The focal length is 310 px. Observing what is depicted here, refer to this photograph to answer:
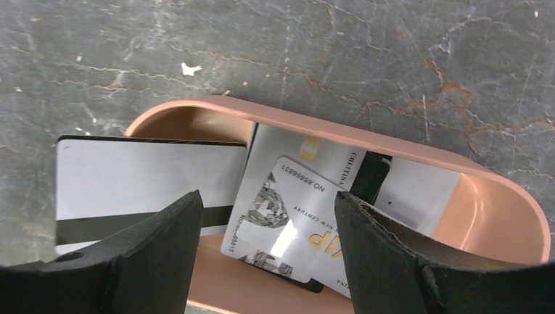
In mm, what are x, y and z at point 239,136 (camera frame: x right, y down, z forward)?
(-21, -11, 169)

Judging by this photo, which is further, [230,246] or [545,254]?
[230,246]

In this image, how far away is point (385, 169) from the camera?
156mm

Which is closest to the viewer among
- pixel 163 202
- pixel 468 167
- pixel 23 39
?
pixel 468 167

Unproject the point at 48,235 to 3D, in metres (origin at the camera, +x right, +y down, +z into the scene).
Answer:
(-0.155, 0.053, 0.206)

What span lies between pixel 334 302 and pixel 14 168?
8.45 inches

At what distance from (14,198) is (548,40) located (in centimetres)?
31.4

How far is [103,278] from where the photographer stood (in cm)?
6.1

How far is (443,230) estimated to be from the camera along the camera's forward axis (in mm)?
170

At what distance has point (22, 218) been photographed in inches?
8.07

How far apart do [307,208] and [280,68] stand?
74 mm

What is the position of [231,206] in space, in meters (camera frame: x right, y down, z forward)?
(-0.026, 0.028, 0.177)

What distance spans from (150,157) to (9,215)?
146mm

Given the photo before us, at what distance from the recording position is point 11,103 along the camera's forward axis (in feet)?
0.602

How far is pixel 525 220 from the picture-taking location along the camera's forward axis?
135 millimetres

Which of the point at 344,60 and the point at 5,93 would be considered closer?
the point at 344,60

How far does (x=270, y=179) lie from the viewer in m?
0.162

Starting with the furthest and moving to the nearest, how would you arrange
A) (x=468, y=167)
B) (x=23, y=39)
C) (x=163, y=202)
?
(x=23, y=39) > (x=163, y=202) > (x=468, y=167)

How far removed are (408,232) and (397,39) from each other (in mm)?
101

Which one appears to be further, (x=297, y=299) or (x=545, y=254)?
(x=297, y=299)

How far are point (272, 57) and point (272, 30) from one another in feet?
0.043

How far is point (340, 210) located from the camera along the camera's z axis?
0.140 metres

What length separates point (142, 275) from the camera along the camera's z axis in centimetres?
8.0
